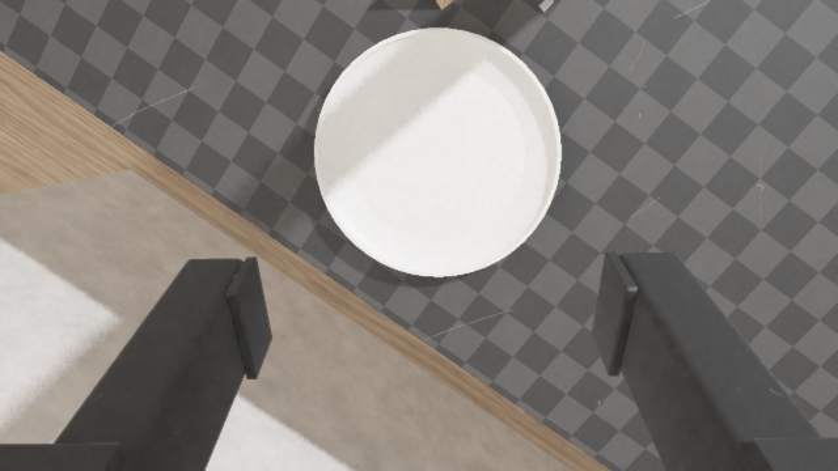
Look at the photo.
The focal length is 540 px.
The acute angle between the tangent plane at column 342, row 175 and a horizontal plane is 19 degrees.
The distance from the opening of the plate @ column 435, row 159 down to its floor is 0.5 inches.
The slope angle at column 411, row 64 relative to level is 15 degrees.
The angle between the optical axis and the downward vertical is 15 degrees.
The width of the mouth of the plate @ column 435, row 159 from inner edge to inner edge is 7.9 inches.
